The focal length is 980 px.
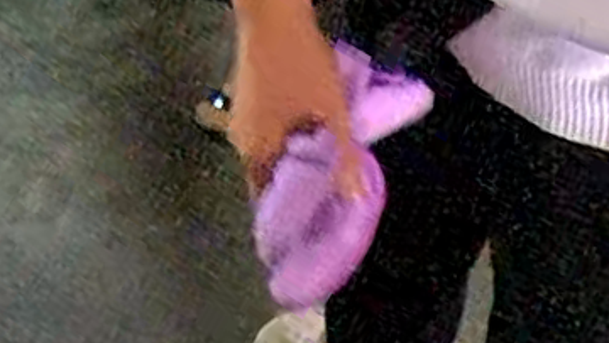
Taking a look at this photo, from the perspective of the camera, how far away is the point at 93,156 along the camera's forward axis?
4.196 ft

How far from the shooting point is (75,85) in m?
1.261

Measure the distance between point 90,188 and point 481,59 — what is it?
77.8 centimetres

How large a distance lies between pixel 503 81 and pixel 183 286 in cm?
81.3

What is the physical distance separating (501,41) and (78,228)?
79.7 centimetres

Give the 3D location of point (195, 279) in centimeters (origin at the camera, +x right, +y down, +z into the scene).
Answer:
(-14.4, 14.2, 129.7)

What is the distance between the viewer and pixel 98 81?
132.3 centimetres

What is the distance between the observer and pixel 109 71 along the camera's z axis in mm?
1325

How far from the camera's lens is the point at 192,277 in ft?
4.247

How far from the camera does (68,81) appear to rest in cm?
124.5

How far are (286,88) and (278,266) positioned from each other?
0.322 ft

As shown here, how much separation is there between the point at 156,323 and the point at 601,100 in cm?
82.3

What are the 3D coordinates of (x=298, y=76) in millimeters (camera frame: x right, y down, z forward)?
(-3, -51, 529)

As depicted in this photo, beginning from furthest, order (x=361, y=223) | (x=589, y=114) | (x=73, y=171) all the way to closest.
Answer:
1. (x=73, y=171)
2. (x=361, y=223)
3. (x=589, y=114)

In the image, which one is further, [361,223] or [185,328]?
[185,328]

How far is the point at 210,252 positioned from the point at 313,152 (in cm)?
81.7

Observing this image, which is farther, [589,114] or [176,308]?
[176,308]

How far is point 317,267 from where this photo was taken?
549 millimetres

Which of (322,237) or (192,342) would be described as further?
(192,342)

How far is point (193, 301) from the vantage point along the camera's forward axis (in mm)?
1269

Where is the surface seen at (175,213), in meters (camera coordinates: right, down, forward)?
(-0.174, 0.057, 1.322)

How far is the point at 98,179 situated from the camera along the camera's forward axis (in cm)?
124.3

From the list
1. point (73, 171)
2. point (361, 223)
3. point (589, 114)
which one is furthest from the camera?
point (73, 171)
